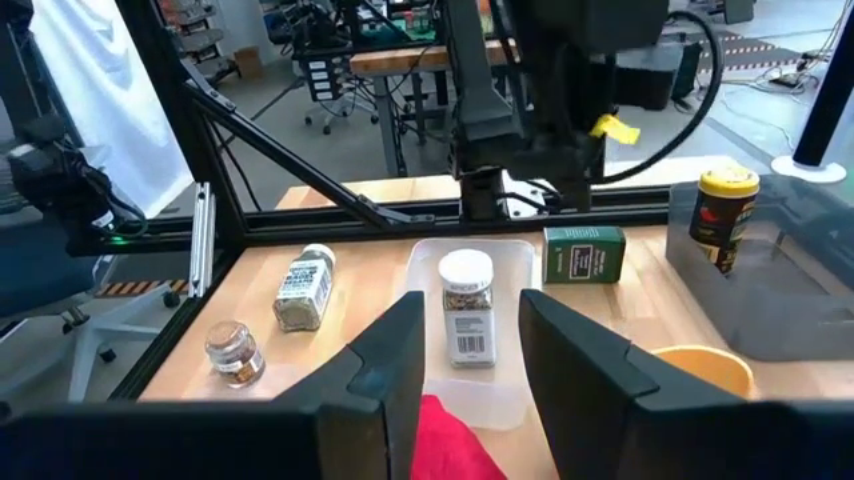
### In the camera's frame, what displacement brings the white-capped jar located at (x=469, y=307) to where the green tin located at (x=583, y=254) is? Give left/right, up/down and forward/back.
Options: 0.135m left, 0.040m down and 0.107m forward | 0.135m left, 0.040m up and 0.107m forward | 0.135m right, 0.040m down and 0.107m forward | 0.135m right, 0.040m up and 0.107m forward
0.135m right, 0.040m up and 0.107m forward

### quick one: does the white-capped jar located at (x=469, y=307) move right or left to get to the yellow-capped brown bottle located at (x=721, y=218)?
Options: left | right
right

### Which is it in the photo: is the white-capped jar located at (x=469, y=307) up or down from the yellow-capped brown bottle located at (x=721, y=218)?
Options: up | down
down

